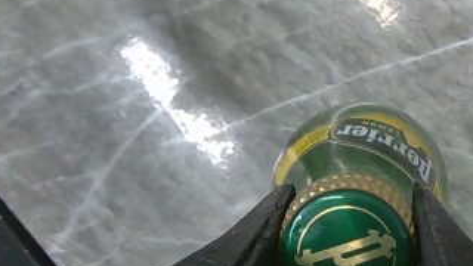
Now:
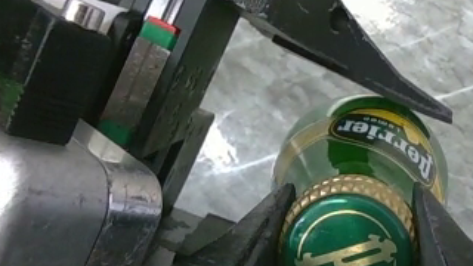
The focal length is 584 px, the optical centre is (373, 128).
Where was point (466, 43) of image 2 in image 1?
[437, 2]
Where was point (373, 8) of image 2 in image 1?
out of view
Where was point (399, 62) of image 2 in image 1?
[366, 23]
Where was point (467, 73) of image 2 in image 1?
[439, 33]
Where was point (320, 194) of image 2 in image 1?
moved
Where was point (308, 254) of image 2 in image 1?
on the gripper
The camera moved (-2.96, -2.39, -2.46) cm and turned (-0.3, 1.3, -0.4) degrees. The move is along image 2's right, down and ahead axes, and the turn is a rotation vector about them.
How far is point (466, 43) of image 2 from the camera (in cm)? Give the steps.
Match in image 1: (437, 2)
Lens distortion: small
With the camera's turn undone = (437, 2) rotated by (0.3, -1.3, 0.4) degrees = (425, -1)
Disparity in y = -1 - 43 = -44 px
Pixels from centre = -1 - 128 = -129 px
Depth = (focal length * move down - pixels from centre * move ahead) / disparity = (584 * (-2.39) - (-129) * (-2.46)) / (-44) = (-1395.76 - 317.34) / (-44) = -1713.1 / (-44) = 38.9 cm
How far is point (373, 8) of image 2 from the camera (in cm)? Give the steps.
Match in image 1: out of view, so can't triangulate
Depth by eye: about 38.8 cm
